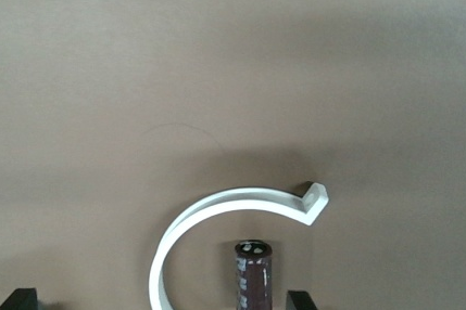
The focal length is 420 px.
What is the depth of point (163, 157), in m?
0.330
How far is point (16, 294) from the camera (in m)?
0.144
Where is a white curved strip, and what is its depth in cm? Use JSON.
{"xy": [304, 209], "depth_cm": 31.1}
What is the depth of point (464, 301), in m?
0.344
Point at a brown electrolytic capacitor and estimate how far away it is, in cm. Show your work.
Position in the image: (253, 253)
Endpoints: (238, 282), (271, 282)
Apparent size = 271 - 238 = 33 px
True size ~ 2.5 cm
Distance from the camera = focal length * true size / apparent size = 420 * 2.5 / 33 = 31.8 cm
